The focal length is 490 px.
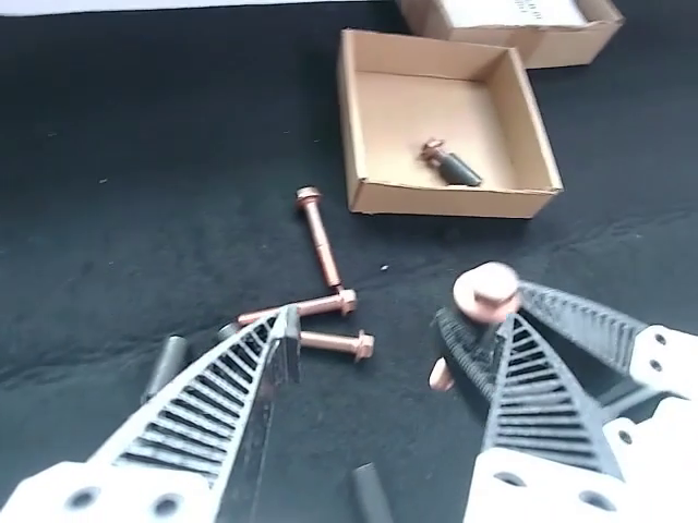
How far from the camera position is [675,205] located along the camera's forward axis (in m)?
0.41

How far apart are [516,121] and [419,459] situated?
276 mm

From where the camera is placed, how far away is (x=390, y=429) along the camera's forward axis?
11.40 inches

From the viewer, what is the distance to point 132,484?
75 mm

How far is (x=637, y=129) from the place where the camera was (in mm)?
455

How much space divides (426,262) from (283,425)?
5.90 inches

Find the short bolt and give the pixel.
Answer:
(300, 308)

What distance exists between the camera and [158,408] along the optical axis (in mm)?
93

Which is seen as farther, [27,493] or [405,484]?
[405,484]

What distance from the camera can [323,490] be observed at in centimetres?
26.9

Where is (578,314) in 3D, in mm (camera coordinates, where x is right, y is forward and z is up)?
(77, 167, -17)

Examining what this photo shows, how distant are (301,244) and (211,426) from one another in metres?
0.26

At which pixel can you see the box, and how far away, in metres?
(458, 201), 0.348 metres

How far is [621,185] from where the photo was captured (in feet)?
1.36

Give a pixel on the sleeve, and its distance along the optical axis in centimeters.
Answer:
(471, 329), 15.8 centimeters

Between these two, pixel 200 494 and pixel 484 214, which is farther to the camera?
pixel 484 214

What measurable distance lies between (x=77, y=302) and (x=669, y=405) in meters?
0.31

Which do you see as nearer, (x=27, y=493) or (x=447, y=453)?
(x=27, y=493)

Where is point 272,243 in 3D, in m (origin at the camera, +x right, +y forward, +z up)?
(-0.055, 0.347, 0.015)

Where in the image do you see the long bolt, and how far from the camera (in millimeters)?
(319, 239), 341 millimeters

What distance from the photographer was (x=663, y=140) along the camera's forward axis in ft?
1.48
